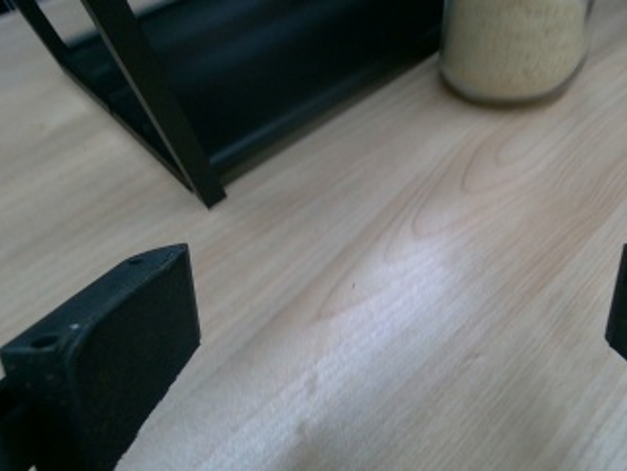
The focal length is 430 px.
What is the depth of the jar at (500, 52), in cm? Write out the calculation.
Real span ≈ 6.8 cm
Edge pixels: (439, 52), (586, 52)
Span in pixels = 586 - 439 = 147 px
Distance from the camera = focal length · real span / span in pixels = 430 · 6.8 / 147 = 19.9 cm
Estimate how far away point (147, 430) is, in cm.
12.6
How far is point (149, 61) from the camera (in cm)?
13.9
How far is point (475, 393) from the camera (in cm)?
12.1
